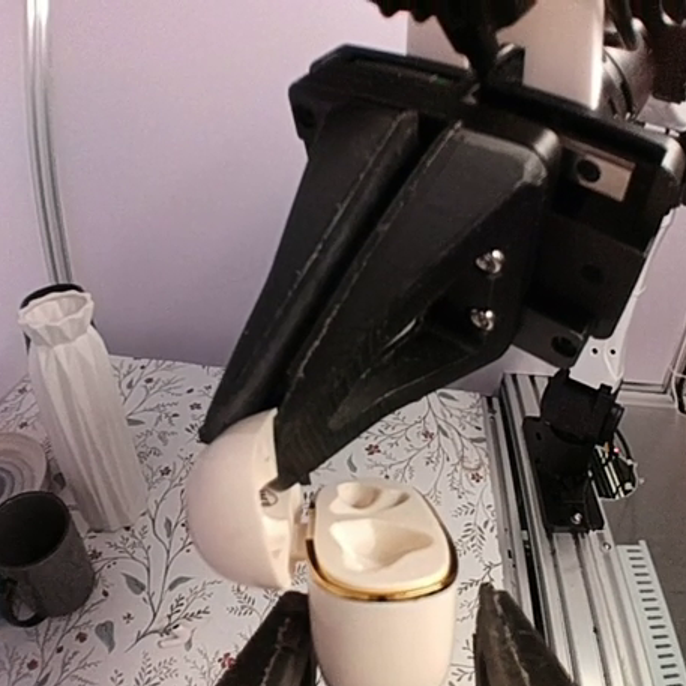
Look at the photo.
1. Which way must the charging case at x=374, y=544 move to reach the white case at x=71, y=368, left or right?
Left
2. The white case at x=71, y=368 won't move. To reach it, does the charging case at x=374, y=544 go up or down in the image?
Up
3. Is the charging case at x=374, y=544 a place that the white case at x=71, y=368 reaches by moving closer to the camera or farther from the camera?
Closer
